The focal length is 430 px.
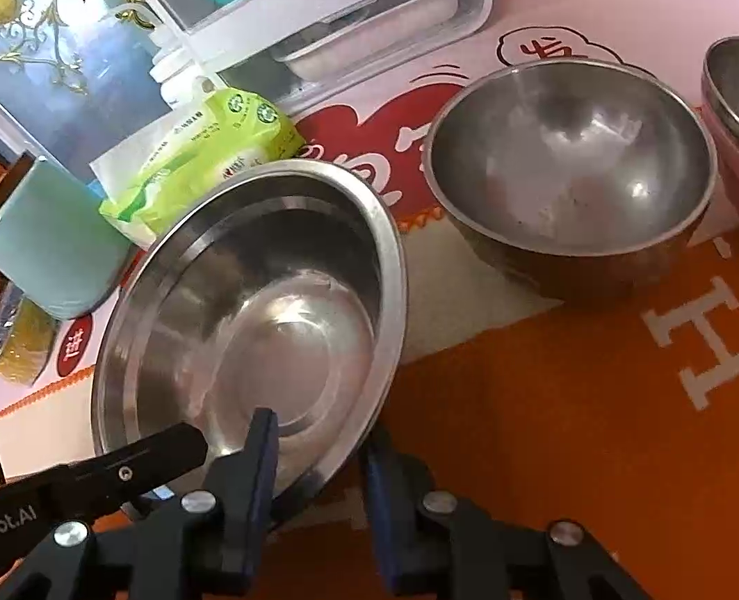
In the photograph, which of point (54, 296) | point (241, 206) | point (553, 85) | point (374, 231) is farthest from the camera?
point (54, 296)

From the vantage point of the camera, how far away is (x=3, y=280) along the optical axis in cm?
107.4

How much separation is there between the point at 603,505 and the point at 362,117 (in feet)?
0.92

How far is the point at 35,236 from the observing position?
0.818 ft

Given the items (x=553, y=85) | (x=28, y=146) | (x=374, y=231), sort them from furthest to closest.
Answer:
(x=28, y=146) → (x=553, y=85) → (x=374, y=231)

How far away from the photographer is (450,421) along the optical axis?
0.499 ft

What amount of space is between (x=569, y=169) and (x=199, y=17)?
0.29 m

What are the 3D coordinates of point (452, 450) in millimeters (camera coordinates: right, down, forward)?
(31, 54, 146)

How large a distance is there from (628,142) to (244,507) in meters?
0.18

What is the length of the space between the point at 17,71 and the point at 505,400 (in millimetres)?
630

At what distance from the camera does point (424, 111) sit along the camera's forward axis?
0.27 metres

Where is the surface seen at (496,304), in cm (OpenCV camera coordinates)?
(5.3, 0.2, 17.1)

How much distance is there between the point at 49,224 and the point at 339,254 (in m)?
0.25

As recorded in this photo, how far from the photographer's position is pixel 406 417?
16.0 centimetres

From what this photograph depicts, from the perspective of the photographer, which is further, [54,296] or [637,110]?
[54,296]

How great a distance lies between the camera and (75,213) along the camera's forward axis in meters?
0.28

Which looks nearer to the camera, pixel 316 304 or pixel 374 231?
pixel 374 231

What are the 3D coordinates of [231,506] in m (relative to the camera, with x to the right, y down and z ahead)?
(-0.027, 0.042, 0.076)

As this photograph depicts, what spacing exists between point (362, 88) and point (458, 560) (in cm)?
33.7

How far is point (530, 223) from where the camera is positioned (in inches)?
6.22

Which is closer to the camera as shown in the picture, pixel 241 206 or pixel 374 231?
pixel 374 231

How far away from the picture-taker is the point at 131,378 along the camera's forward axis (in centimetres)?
17.2

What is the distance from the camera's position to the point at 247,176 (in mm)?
178
